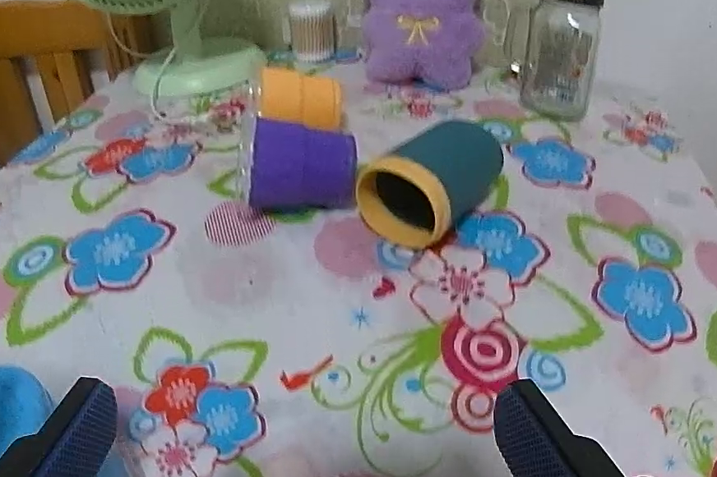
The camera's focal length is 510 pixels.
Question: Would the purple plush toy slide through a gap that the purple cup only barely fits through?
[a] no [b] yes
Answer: [a]

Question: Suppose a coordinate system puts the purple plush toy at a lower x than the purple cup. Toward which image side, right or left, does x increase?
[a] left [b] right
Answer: [a]

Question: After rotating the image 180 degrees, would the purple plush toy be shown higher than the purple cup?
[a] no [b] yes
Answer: [a]

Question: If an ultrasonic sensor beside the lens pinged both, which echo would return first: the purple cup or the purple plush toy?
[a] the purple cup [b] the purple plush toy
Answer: [a]

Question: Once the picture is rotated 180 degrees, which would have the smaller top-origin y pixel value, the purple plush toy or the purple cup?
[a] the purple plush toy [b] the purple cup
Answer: [b]

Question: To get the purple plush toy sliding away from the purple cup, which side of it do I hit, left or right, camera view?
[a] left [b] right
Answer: [a]

